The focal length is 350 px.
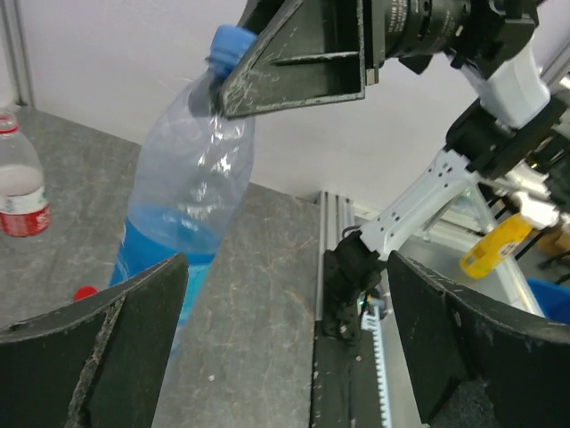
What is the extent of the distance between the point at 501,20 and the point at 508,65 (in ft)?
0.36

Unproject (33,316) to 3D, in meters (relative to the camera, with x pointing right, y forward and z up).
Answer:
(-0.350, 0.470, -0.137)

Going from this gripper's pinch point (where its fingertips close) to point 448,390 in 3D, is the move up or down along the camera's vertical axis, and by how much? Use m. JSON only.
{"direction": "down", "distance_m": 0.028}

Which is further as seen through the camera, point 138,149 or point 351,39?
point 138,149

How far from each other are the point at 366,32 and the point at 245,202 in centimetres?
60.6

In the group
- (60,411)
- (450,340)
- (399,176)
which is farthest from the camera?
(399,176)

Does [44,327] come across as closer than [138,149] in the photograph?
Yes

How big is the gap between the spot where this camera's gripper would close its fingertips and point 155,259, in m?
0.08

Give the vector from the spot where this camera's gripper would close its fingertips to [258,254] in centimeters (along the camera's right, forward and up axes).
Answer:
(-6.0, 53.7, -5.8)

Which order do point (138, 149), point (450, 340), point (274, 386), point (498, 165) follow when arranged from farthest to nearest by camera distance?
point (138, 149) → point (274, 386) → point (498, 165) → point (450, 340)

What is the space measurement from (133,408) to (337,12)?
7.95 inches

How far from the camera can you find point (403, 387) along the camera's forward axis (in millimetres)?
580

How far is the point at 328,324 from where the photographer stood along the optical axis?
0.61 meters

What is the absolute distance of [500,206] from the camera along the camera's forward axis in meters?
1.71

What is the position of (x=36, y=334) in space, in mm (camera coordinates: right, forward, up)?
(-49, 66, -23)

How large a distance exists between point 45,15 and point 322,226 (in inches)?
27.90

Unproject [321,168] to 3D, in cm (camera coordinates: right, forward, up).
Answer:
(7.8, 86.5, 11.4)

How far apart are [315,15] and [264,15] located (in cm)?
4.2

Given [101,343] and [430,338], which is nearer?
[101,343]

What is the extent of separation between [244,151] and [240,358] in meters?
0.43

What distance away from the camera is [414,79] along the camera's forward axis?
2.329 feet

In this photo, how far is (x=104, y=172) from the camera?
2.302ft

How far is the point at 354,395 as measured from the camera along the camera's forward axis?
1.782 feet

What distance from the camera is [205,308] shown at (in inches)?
22.28

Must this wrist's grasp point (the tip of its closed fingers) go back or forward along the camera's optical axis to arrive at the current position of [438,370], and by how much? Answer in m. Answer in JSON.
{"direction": "back", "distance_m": 0.052}

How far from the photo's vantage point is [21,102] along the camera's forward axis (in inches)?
31.00

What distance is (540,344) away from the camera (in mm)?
58
